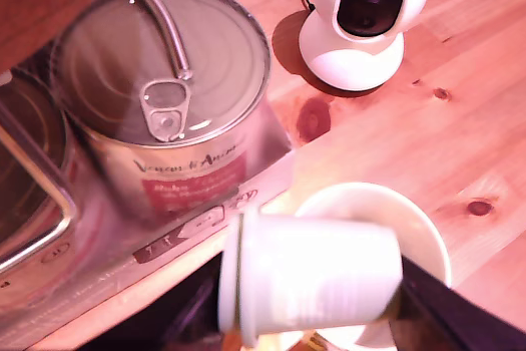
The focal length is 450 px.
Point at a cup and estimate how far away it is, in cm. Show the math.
Position in the image: (296, 274)
Endpoints: (220, 274), (393, 294)
Apparent span = sqrt((393 - 220)^2 + (294 - 274)^2) = 174 px
Physical span ≈ 3.9 cm
Depth = focal length * physical span / apparent span = 450 * 3.9 / 174 = 10.1 cm
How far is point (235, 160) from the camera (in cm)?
23.1
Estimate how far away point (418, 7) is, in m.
0.298
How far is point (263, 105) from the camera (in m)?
0.224
